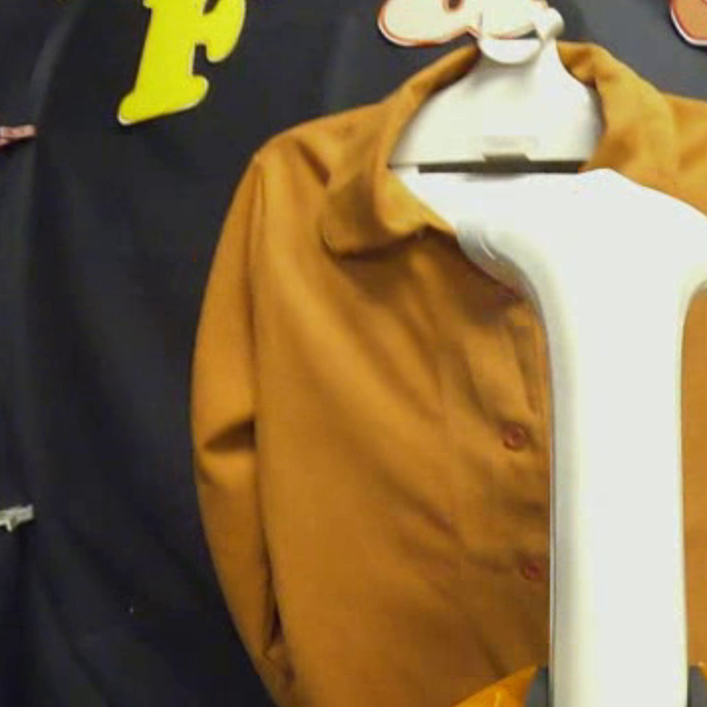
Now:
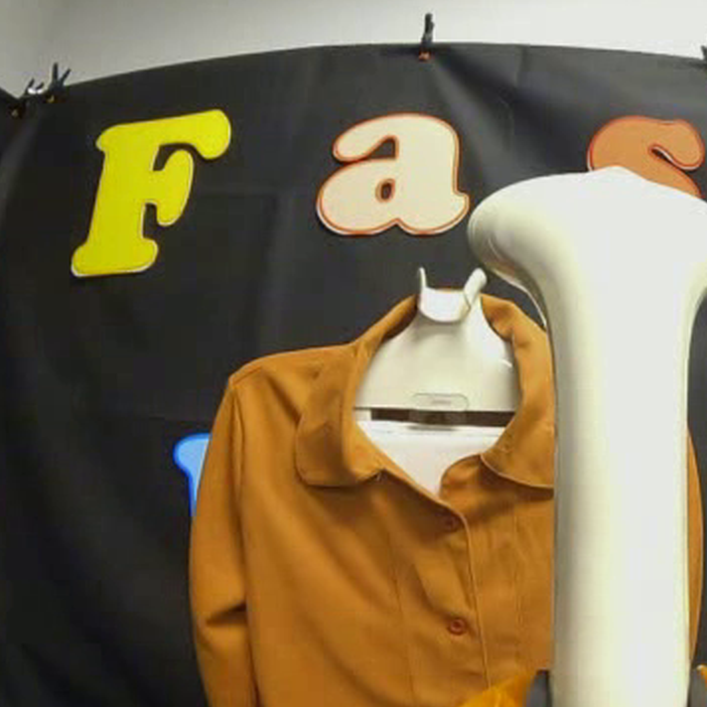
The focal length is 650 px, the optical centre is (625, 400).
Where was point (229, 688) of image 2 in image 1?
[234, 536]
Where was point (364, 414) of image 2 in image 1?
[409, 169]
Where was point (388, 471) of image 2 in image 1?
[433, 227]
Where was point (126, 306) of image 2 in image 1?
[174, 147]
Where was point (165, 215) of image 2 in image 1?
[216, 52]
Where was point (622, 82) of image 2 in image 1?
out of view
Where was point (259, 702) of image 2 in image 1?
[267, 553]
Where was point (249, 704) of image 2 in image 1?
[256, 557]
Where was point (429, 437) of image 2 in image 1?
[488, 186]
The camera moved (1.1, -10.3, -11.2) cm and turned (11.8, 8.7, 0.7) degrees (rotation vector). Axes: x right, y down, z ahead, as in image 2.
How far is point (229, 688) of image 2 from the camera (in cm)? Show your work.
In image 1: (234, 536)
Lens distortion: too large to triangulate
Estimated depth ~ 42.7 cm
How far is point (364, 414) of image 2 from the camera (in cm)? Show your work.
In image 1: (409, 169)
Lens distortion: too large to triangulate
Estimated depth ~ 50.6 cm
